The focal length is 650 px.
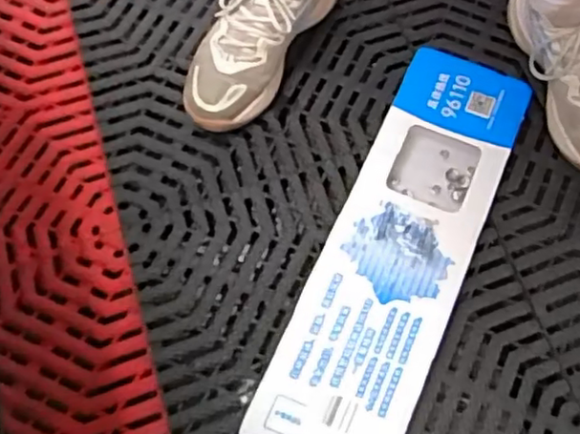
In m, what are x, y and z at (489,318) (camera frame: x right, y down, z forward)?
(0.212, 0.108, 0.668)

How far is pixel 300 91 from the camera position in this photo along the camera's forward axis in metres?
0.802

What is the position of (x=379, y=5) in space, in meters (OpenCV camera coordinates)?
(0.119, -0.278, 0.831)

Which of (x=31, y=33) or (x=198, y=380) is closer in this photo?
(x=198, y=380)

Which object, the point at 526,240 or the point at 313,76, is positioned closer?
the point at 526,240

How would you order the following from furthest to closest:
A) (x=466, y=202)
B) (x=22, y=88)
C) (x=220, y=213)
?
(x=22, y=88) → (x=220, y=213) → (x=466, y=202)

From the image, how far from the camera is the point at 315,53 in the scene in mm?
814

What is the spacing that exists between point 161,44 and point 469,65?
0.385 meters

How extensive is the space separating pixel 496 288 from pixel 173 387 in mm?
350

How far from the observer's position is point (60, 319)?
2.418 feet

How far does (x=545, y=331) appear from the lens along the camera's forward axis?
0.656 m

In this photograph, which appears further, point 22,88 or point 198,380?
point 22,88

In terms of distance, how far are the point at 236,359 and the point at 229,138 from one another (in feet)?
0.842

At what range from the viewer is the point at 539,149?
72.8 centimetres

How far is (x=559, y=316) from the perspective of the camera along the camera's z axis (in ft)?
2.171

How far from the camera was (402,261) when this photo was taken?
668 millimetres

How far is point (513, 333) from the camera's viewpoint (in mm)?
666

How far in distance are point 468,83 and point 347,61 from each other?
0.522ft

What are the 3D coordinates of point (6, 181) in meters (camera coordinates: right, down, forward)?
(-0.312, -0.042, 0.804)

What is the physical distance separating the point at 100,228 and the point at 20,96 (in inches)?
8.09

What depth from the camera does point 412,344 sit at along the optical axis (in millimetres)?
642

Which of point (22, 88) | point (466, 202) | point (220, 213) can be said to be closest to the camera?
point (466, 202)

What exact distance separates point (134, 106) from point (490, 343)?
0.502 m
